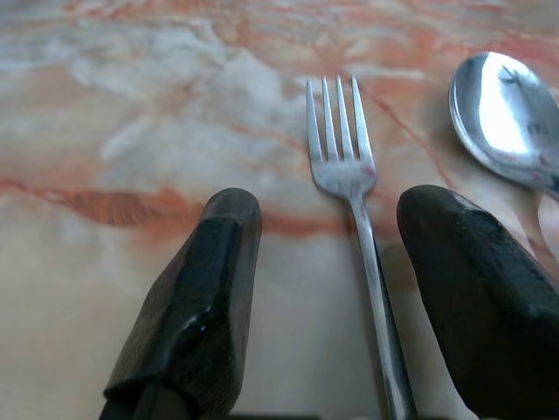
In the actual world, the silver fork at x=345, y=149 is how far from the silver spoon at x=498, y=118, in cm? Roughly 5.4cm in a straight line.
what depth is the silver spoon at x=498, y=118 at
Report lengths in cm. The camera is 12.0cm from the silver spoon at x=498, y=118.
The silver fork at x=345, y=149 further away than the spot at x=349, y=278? yes
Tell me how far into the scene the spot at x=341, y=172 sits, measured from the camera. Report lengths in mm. The camera is 129mm from the spot at x=341, y=172.
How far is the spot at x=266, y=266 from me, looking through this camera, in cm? Approximately 10.7cm.
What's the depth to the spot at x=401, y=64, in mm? That's 175mm.
